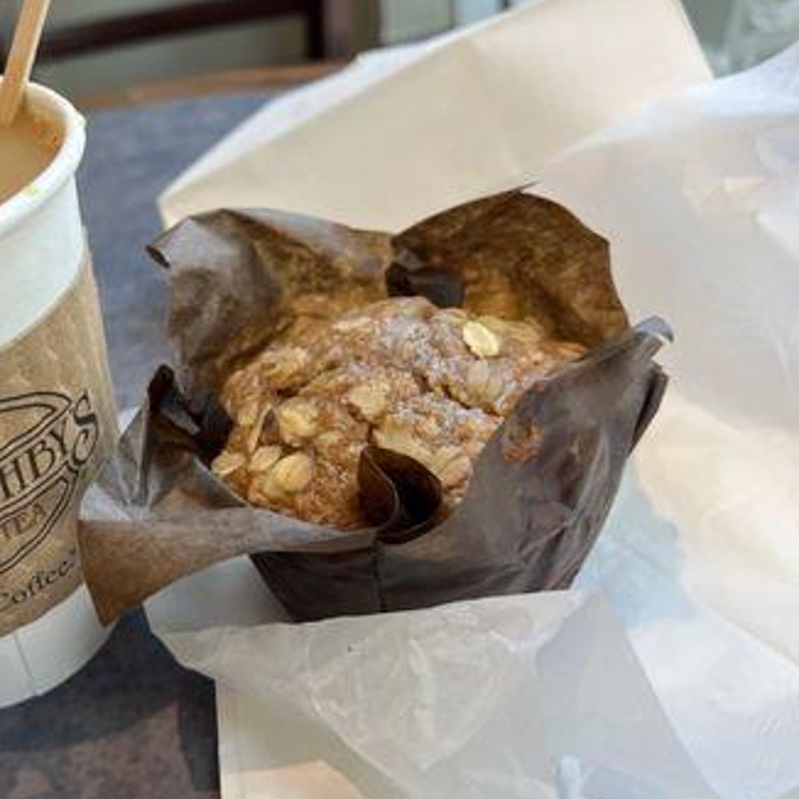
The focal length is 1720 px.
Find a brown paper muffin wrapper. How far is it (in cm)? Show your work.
Pixel: (405, 545)
Opposite edges: (87, 496), (660, 344)
Size in pixels = sqrt((660 - 87)**2 + (496 - 344)**2) = 593 px
Real size ~ 11.7 cm
Distance from the camera = focal length * real size / size in pixels = 1720 * 11.7 / 593 = 33.9 cm
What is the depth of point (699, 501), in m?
0.385
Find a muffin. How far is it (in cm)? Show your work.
Pixel: (373, 400)
Opposite edges: (212, 464), (579, 346)
Size in pixels = sqrt((579 - 212)**2 + (464 - 346)**2) = 386 px
Real size ~ 7.9 cm
Distance from the camera = focal length * real size / size in pixels = 1720 * 7.9 / 386 = 35.2 cm
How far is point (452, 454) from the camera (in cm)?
34.0
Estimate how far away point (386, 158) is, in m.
0.467
